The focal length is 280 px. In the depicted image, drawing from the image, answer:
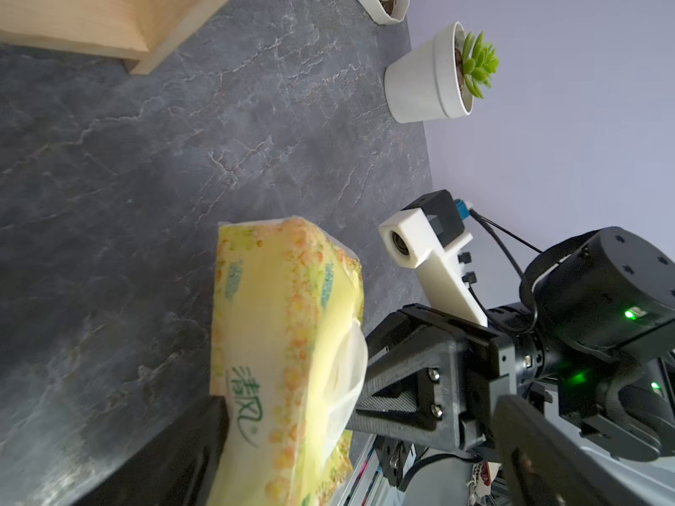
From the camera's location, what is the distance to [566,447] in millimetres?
67

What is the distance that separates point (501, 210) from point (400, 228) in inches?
17.77

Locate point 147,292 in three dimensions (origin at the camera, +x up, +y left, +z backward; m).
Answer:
(-0.018, 0.092, -0.145)

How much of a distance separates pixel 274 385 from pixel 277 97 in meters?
0.195

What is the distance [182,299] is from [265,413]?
0.100 meters

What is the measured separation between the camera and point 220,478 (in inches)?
3.42

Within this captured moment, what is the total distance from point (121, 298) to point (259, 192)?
9.6 centimetres

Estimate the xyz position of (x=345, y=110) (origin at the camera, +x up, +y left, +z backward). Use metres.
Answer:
(0.130, -0.009, -0.276)

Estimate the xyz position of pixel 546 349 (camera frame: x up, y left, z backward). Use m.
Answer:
(-0.053, -0.123, -0.160)

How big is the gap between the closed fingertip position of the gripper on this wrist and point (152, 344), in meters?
0.110

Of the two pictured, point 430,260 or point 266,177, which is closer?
point 430,260

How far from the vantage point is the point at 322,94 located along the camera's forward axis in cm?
25.1

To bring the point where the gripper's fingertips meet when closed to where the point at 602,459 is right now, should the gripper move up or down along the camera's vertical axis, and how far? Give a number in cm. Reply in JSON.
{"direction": "down", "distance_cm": 12.7}

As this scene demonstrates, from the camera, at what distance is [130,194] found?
0.460 ft

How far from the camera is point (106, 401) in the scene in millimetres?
132

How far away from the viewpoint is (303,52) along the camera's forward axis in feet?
0.761

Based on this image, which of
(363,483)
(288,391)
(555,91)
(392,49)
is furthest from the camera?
(555,91)

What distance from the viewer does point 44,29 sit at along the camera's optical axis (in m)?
0.101

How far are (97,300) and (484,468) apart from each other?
0.767 m

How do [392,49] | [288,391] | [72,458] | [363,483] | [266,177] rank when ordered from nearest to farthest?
[288,391], [72,458], [266,177], [363,483], [392,49]

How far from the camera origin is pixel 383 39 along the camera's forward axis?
1.125ft

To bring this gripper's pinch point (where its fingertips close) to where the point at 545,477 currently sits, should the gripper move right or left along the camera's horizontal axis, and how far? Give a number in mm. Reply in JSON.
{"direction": "right", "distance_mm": 47}

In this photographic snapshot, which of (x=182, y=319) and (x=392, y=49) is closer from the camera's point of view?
(x=182, y=319)

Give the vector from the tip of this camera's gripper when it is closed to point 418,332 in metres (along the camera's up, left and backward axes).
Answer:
(0.009, -0.038, -0.058)

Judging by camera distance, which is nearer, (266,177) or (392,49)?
(266,177)

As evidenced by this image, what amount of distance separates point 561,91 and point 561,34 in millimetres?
70

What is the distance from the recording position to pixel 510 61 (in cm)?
41.5
